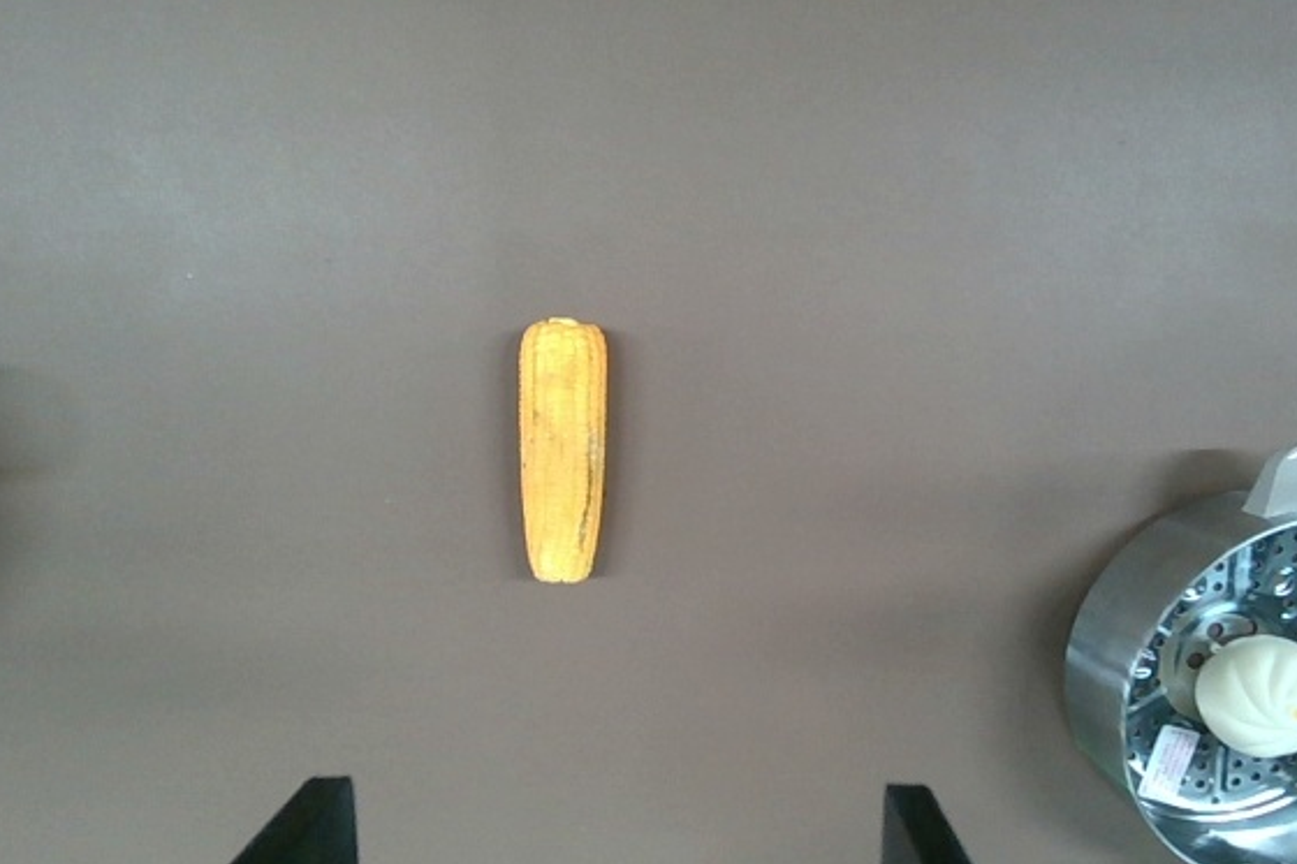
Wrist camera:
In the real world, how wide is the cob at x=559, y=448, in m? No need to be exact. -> 0.05 m
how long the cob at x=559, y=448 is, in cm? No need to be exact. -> 15 cm
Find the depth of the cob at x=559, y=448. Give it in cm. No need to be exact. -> 51 cm
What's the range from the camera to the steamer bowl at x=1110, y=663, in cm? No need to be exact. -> 54 cm
